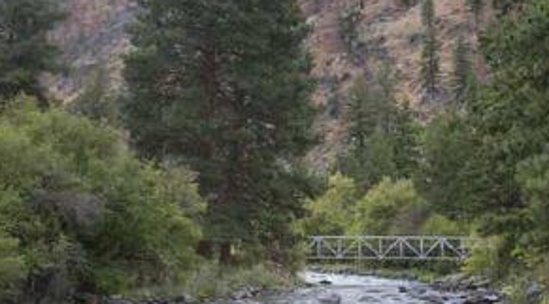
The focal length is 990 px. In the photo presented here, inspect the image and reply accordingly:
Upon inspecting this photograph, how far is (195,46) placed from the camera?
42.1 meters

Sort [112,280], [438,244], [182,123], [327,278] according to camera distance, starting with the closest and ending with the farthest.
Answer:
[112,280] < [182,123] < [327,278] < [438,244]

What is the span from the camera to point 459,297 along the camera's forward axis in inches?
1577

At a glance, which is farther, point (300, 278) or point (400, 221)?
point (400, 221)

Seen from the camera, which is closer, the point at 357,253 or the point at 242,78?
the point at 242,78

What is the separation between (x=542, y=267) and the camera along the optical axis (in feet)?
82.5

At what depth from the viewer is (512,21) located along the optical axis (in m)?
19.2

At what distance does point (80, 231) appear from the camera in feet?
93.7

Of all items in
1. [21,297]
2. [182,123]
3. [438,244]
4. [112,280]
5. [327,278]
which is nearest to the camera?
[21,297]

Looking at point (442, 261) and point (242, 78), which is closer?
point (242, 78)

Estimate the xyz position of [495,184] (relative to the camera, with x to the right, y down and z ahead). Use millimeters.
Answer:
(7662, 1107, 34071)

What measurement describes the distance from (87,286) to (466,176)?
18.1 metres

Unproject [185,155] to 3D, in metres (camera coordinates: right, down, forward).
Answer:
(-3.83, 0.18, 43.61)

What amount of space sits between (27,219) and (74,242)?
7.32 feet

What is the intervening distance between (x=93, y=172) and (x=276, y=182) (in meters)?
15.2

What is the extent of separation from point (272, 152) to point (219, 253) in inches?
198

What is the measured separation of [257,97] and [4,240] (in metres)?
21.3

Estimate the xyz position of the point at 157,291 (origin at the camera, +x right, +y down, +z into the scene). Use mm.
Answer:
(-3852, 4622, 32992)

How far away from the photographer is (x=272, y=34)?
42.9 meters

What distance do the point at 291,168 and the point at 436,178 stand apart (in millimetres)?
22090

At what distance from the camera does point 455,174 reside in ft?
193

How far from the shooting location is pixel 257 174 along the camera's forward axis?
1726 inches

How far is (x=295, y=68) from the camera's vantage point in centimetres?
4383
